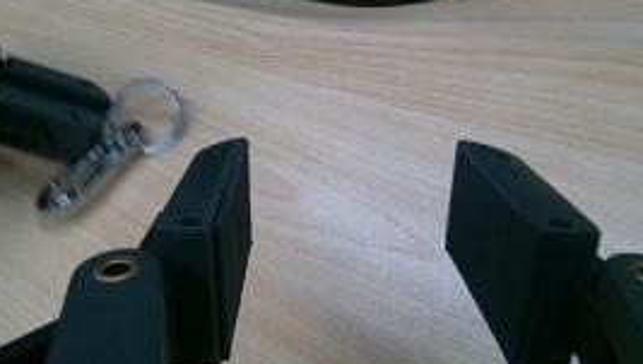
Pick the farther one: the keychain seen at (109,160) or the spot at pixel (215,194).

The keychain seen at (109,160).

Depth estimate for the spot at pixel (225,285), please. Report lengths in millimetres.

That's 78 mm.

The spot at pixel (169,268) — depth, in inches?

Approximately 2.9 in.

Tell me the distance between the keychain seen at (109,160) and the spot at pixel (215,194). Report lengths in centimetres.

Around 12.5 cm.

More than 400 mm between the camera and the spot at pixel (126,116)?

No.

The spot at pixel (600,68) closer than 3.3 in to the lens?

No.

